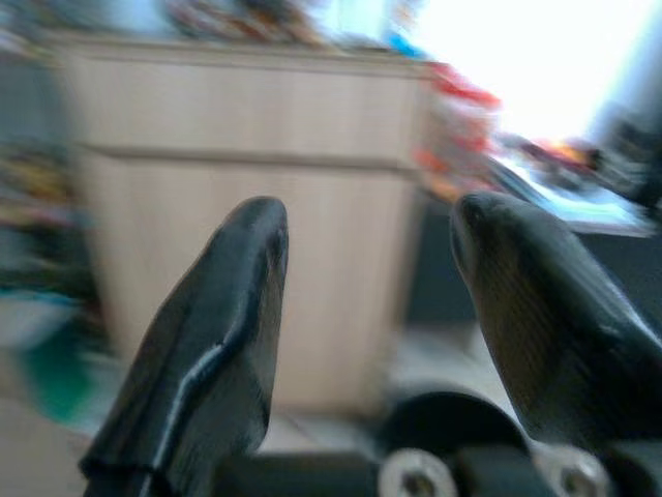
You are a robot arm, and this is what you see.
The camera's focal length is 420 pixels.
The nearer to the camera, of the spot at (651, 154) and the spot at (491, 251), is the spot at (491, 251).
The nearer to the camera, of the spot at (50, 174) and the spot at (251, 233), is the spot at (251, 233).
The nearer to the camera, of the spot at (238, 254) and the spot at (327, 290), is the spot at (238, 254).
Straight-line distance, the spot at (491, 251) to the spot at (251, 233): 4.5 cm.
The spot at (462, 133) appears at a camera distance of 93.9 cm.
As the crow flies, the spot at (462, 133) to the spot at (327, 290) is 46.2 cm.
